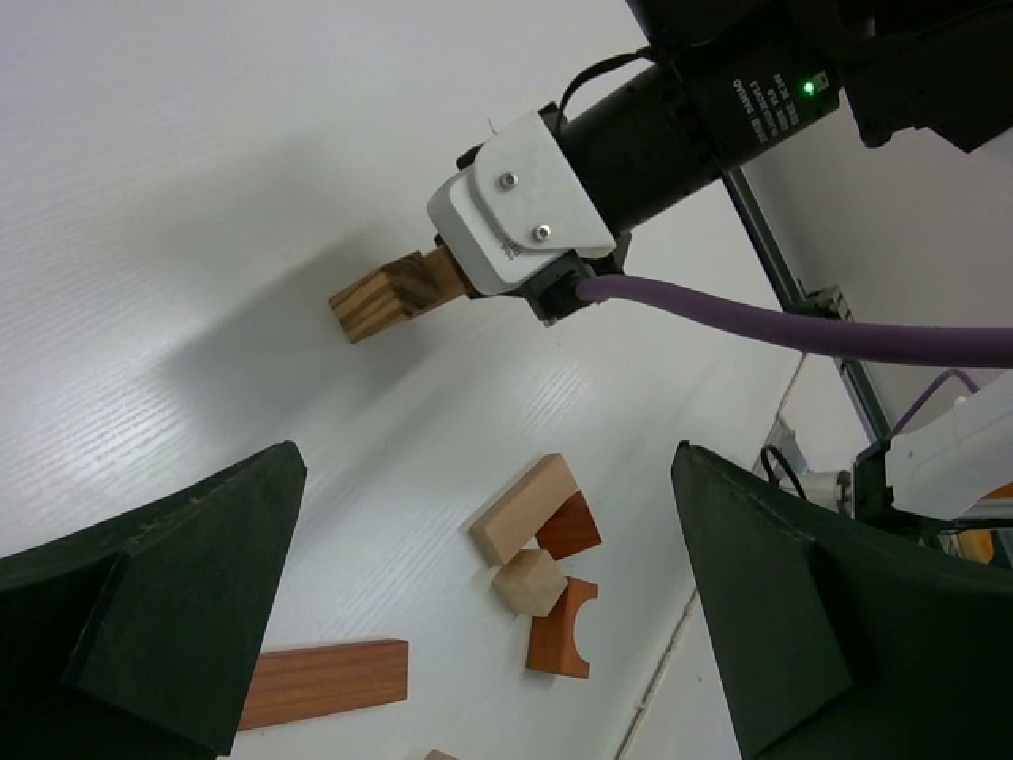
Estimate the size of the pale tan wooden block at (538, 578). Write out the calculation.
True span ≈ 3.8 cm
Opposite edges: (510, 604), (555, 564)
Apparent span = √((555 - 510)² + (604 - 564)²) = 60 px
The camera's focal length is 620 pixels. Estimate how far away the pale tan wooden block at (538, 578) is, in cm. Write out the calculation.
Depth = focal length · true span / apparent span = 620 · 3.8 / 60 = 39.3 cm
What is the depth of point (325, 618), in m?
0.32
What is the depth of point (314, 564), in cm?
32.0
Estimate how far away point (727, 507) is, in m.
0.11
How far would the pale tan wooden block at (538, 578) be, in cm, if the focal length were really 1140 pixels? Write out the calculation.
Depth = focal length · true span / apparent span = 1140 · 3.8 / 60 = 72.2 cm
